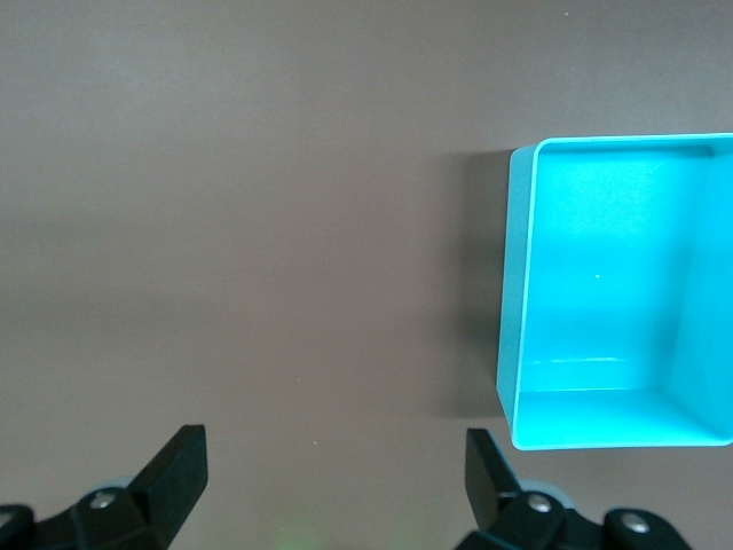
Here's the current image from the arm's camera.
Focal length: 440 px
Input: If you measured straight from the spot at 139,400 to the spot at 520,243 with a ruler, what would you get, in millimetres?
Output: roughly 508 millimetres
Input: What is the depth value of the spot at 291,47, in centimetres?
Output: Roughly 45.3 centimetres from the viewpoint.
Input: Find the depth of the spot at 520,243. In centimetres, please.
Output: The camera is 45.6 centimetres from the spot at 520,243.
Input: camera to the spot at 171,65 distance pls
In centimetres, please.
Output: Approximately 45.9 centimetres.
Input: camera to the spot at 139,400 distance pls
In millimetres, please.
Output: Around 571 millimetres.
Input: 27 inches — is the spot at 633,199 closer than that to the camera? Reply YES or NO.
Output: YES
